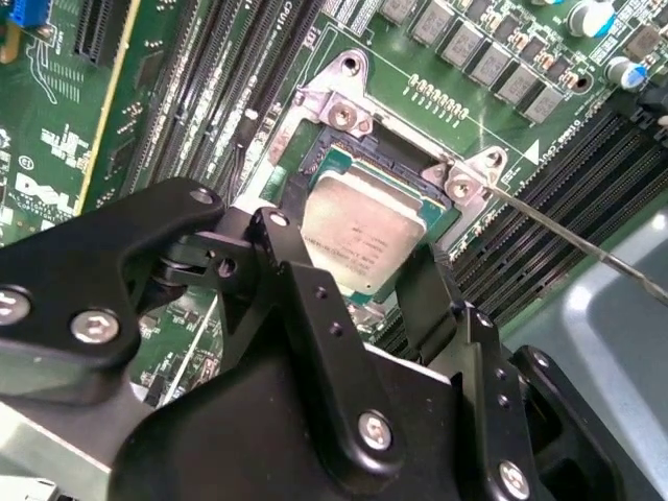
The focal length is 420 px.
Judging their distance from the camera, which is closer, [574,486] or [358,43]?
[574,486]

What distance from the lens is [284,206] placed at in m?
0.13

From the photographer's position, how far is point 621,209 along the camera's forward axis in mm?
142

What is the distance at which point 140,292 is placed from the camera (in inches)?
3.55

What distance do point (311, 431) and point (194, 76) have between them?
0.357 ft

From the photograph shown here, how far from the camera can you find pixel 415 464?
0.07 meters

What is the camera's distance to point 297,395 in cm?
7.1

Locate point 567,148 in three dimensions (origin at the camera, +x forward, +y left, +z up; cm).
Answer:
(13.5, -7.7, 3.2)

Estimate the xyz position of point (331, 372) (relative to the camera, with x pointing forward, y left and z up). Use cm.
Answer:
(6.9, 0.0, -2.1)

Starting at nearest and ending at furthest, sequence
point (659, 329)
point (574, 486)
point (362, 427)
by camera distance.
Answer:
1. point (362, 427)
2. point (574, 486)
3. point (659, 329)

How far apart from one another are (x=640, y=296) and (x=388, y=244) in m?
0.09

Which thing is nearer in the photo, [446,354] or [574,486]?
[574,486]

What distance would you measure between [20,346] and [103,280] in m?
0.02

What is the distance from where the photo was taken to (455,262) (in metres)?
0.16

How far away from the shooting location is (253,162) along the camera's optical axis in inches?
5.55

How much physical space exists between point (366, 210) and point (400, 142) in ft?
0.08

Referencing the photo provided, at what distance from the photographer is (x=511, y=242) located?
154 mm

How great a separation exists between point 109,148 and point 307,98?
5.9 cm

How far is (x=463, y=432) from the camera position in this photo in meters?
0.08

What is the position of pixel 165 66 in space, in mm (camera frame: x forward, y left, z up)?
(123, 50, 54)

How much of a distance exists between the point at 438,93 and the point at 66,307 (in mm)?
112

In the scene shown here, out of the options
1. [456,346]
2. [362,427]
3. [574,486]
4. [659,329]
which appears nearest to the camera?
[362,427]

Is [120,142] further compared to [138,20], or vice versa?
[120,142]
